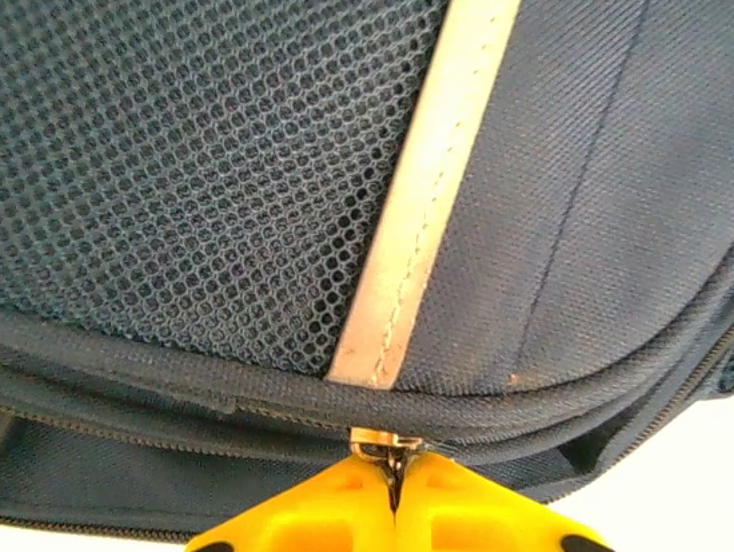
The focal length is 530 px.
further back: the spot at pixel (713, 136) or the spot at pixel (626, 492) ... the spot at pixel (626, 492)
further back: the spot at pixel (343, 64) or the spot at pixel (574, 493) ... the spot at pixel (574, 493)
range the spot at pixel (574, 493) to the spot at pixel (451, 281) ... 151 millimetres
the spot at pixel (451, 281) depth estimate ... 83 millimetres
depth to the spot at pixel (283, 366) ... 84 millimetres
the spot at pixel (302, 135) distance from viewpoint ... 76 millimetres
